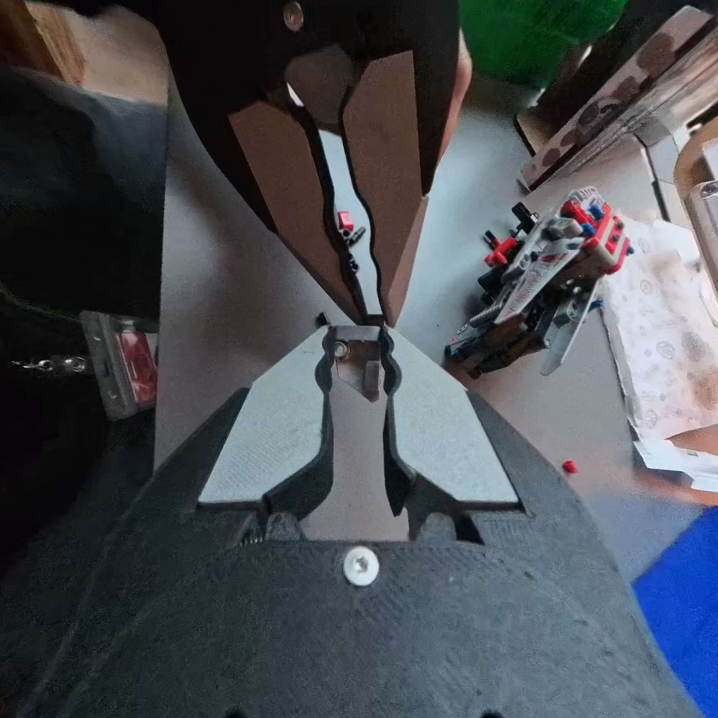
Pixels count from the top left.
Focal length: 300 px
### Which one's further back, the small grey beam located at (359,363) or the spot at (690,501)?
the spot at (690,501)

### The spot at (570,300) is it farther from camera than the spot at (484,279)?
no

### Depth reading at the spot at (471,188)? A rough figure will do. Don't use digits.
twenty-eight centimetres

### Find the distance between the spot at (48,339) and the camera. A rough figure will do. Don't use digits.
seventeen centimetres

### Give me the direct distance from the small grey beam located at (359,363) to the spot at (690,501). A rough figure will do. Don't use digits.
thirty-nine centimetres

